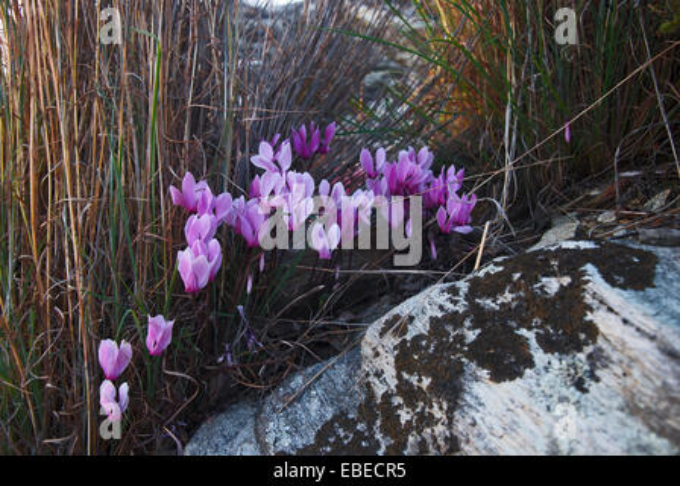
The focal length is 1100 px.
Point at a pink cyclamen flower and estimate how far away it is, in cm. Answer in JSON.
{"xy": [193, 269], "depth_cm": 55.3}
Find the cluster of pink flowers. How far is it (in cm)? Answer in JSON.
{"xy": [301, 199], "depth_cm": 59.0}
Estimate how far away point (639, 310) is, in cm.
51.2
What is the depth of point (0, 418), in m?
0.574
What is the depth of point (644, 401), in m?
0.491
